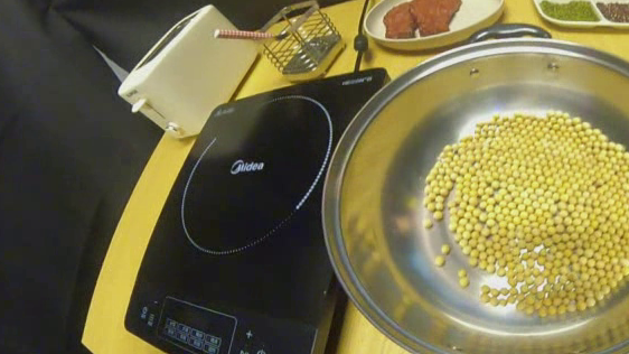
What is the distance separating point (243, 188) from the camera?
0.366 metres

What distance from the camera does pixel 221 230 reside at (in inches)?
13.70

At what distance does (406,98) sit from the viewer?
289 mm

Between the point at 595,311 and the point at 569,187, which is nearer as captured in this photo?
the point at 595,311

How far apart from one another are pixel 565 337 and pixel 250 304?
240 millimetres

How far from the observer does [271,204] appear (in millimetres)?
332

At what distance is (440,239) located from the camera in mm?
253

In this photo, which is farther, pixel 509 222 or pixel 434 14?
pixel 434 14

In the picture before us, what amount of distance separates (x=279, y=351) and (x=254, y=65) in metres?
0.573

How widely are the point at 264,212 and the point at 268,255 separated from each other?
51 millimetres

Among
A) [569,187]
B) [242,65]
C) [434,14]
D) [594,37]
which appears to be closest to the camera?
[569,187]

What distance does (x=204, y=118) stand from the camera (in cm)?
56.6

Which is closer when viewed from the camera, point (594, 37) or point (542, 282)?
point (542, 282)

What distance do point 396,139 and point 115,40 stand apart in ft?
2.755

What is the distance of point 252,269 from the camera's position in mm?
298

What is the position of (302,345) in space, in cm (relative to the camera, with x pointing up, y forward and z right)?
(-13.6, 23.2, -1.3)

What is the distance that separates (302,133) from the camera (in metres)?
0.367

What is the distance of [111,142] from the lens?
1015mm

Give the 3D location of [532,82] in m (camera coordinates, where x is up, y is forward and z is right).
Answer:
(0.101, 0.260, 0.181)

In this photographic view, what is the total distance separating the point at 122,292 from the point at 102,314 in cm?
7.9

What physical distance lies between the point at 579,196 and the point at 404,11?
421 mm

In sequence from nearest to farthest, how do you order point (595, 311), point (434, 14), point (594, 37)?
point (595, 311), point (594, 37), point (434, 14)

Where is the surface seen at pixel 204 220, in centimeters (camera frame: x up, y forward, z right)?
(-4.8, 37.1, -11.9)
